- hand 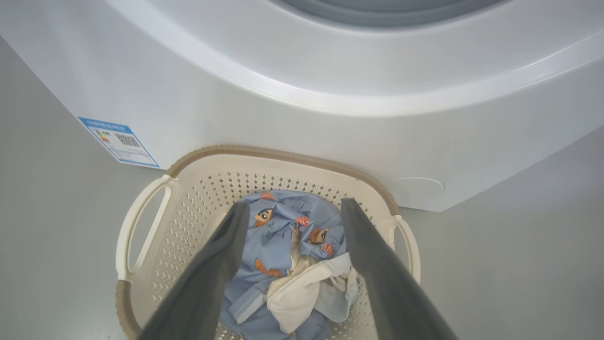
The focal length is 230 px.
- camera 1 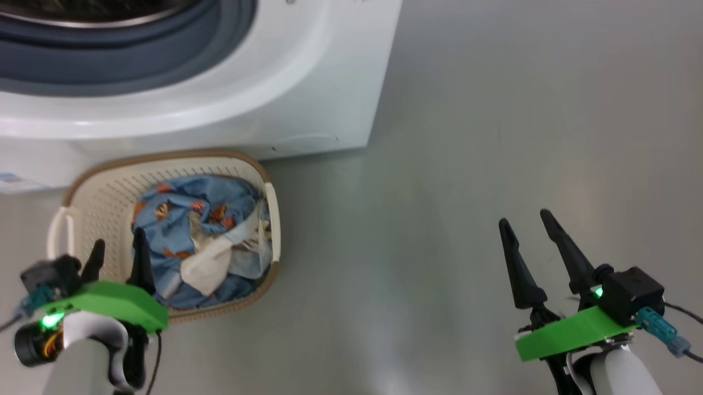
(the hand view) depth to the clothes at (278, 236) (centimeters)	29
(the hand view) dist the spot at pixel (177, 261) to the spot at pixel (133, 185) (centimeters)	18
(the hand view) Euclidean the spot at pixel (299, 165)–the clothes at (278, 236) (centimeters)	9
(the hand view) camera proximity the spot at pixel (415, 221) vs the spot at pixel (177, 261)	spot at pixel (177, 261)
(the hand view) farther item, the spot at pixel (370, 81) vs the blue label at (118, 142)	blue label at (118, 142)
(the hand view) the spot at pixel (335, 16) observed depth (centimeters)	17
